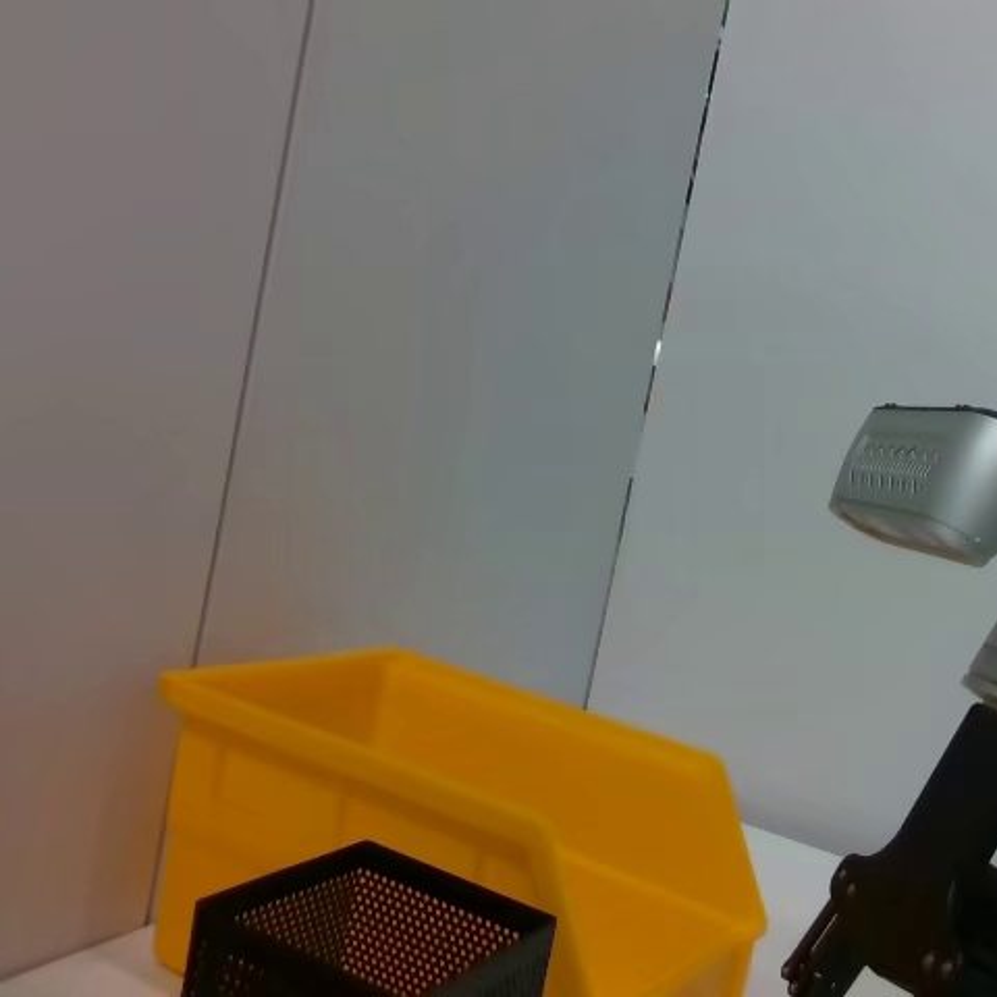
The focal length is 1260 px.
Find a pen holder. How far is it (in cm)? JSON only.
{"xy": [364, 925], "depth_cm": 39.2}
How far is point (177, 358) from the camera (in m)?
0.49
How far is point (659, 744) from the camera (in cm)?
54.4
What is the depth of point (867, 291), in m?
0.84
